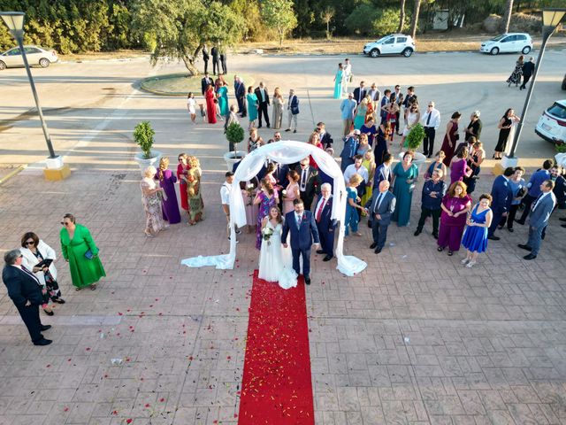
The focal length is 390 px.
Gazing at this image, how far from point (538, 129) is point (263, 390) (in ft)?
45.6

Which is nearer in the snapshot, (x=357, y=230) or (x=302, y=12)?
(x=357, y=230)

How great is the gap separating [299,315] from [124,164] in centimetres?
889

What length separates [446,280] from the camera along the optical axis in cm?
783

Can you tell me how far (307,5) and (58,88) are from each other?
27.8m

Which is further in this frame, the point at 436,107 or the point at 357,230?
the point at 436,107

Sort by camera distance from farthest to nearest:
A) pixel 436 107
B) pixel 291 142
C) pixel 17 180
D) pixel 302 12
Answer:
pixel 302 12 → pixel 436 107 → pixel 17 180 → pixel 291 142

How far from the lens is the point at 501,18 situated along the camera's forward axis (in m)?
37.7

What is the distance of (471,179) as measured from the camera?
10312 millimetres

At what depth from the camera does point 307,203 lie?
368 inches

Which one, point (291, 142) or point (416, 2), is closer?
point (291, 142)

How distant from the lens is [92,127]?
16438 millimetres

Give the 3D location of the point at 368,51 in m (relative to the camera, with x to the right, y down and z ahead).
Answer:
(6.51, -12.24, 30.09)

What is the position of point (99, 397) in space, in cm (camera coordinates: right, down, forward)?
(-259, 262, 557)

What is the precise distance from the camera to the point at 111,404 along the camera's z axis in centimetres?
548

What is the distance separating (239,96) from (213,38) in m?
5.30

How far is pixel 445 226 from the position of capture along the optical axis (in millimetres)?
8383

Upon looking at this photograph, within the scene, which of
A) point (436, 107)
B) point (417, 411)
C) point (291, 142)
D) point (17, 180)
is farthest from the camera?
point (436, 107)

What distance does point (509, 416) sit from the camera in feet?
17.5

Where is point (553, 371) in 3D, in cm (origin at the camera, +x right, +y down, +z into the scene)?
(408, 240, 596)

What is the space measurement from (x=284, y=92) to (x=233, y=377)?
1725 cm

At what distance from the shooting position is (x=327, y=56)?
3103cm

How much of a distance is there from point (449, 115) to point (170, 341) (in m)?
15.4
